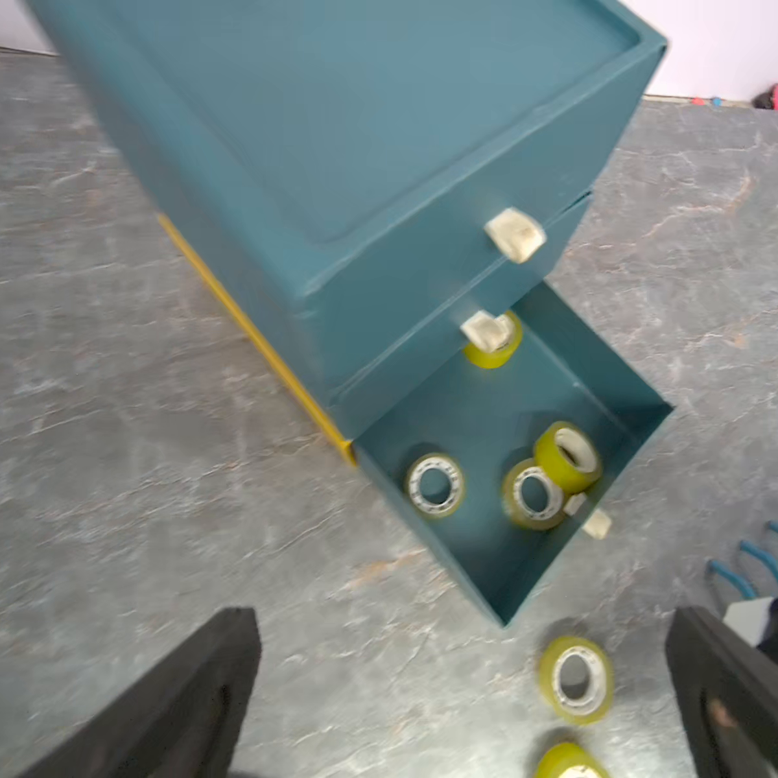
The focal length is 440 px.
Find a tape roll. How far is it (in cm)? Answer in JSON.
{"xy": [576, 671], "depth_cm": 29.4}
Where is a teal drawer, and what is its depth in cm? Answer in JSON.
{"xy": [477, 414], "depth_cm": 34.8}
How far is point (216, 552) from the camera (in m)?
0.292
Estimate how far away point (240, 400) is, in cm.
32.8
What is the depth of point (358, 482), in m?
0.320
